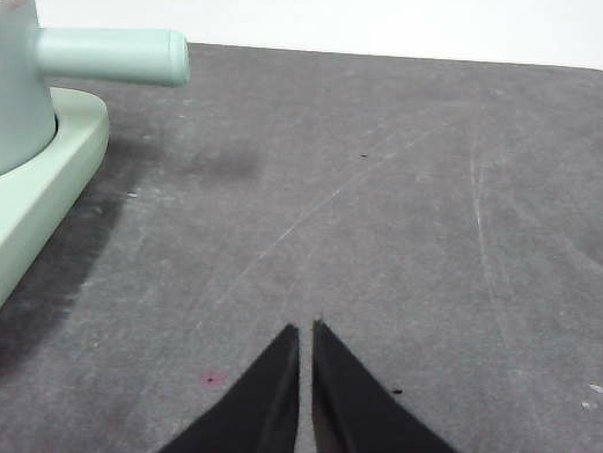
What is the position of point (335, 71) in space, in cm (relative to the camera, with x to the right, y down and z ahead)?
(4.1, -18.8, 63.0)

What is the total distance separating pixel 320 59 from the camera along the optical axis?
2.166ft

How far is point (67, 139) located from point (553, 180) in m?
0.37

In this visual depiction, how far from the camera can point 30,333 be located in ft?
0.87

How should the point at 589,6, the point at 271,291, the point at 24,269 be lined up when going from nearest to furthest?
1. the point at 24,269
2. the point at 271,291
3. the point at 589,6

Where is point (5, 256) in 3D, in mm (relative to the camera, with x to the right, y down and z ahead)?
(-136, 14, 242)

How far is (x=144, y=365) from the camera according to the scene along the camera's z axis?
25.4cm

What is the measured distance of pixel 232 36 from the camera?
0.68 m

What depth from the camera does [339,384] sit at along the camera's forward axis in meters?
0.09

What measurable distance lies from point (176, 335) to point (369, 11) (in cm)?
53.1

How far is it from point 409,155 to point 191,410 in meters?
0.30

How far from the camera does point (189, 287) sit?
0.30 meters

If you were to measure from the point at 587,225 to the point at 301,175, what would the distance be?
0.21 metres

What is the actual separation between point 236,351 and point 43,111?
180mm

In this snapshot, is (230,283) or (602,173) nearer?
(230,283)

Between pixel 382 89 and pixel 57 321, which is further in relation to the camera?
pixel 382 89

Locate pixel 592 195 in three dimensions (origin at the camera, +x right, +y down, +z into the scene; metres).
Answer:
(0.233, -0.025, 0.420)

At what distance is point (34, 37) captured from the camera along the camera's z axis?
27.8cm

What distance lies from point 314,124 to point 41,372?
33.0 centimetres

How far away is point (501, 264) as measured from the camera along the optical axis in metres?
0.34

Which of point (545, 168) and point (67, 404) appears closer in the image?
point (67, 404)

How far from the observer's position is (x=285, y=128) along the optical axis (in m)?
0.49

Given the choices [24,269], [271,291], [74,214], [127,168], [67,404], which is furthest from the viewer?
[127,168]
